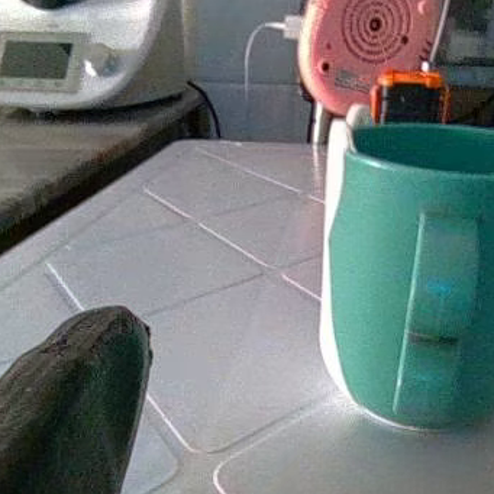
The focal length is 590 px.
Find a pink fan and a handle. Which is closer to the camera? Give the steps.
Pink fan: pixel (362, 32), depth ≈ 57.3 cm
Handle: pixel (442, 286), depth ≈ 15.1 cm
Depths: 15.1 < 57.3
Answer: handle
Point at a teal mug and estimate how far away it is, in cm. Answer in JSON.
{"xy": [449, 225], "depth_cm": 15.8}
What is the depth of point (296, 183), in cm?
51.1
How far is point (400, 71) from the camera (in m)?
0.541
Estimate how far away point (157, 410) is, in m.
0.216
